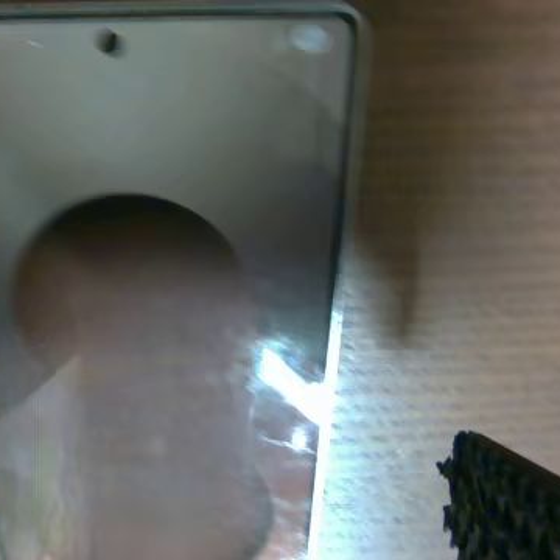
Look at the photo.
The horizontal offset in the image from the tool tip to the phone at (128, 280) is 0.015 m to the left.
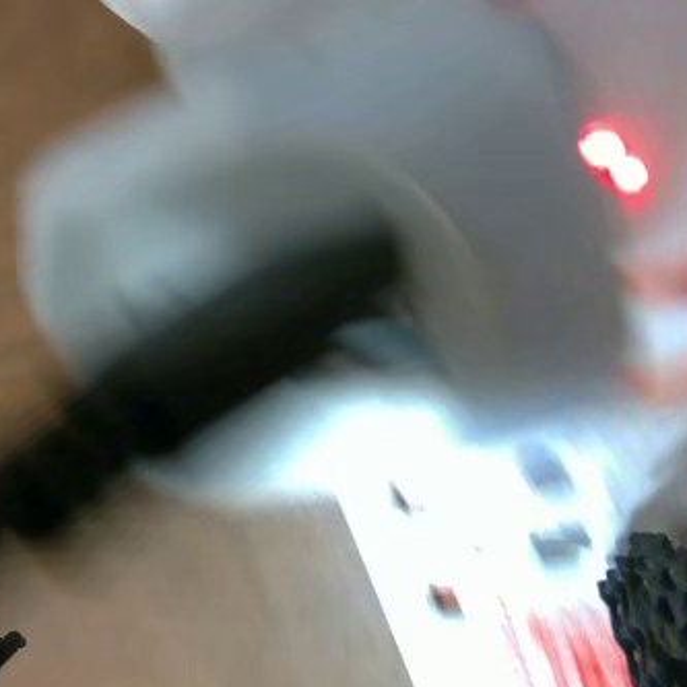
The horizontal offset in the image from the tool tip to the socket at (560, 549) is 0.046 m to the right.
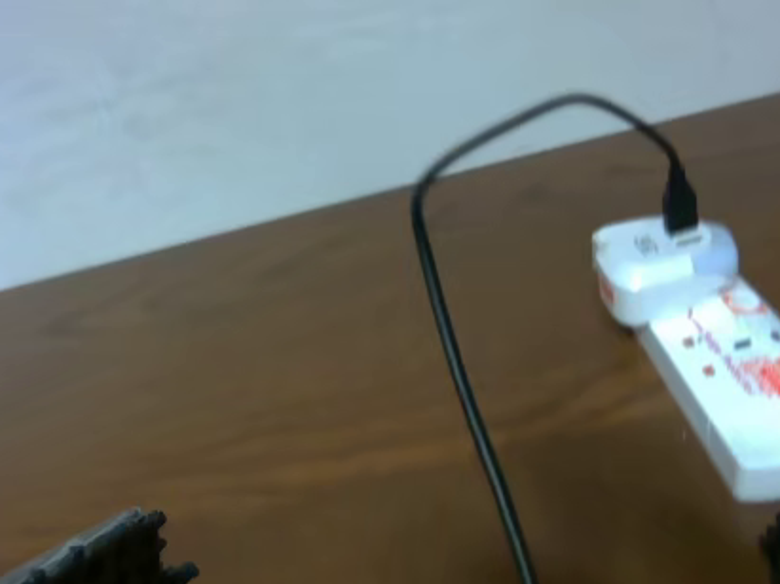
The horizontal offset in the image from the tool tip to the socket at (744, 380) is 0.131 m to the right.
